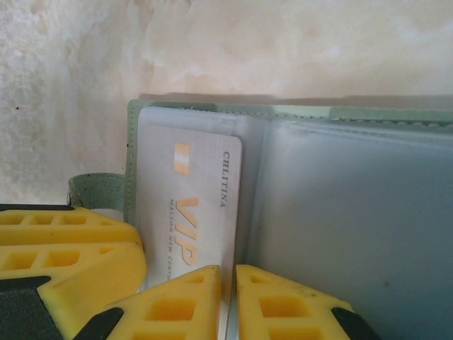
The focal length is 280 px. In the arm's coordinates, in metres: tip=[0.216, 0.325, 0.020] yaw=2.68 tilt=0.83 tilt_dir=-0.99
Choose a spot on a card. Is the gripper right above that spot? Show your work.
Card: pixel (187, 169)
Going straight down, the gripper lands at: (247, 269)
Error right in the picture ~ -0.017 m
Error up in the picture ~ 0.036 m
Picture right, in the arm's axes = (cos(yaw), sin(yaw)) = (cos(2.68), sin(2.68)) = (-0.895, 0.445)
Picture up, in the arm's axes = (-sin(yaw), cos(yaw)) = (-0.445, -0.895)
Move = error right * picture right + error up * picture up = -0.017 * (-0.895, 0.445) + 0.036 * (-0.445, -0.895) = (-0.001, -0.040) m
Goal = tip + move = (0.216, 0.325) + (-0.001, -0.040) = (0.215, 0.285) m
Distance to move = sqrt((-0.001)**2 + (-0.040)**2) = 0.040 m
Lined up (within 0.02 m)? 0.040 >= 0.02, so no
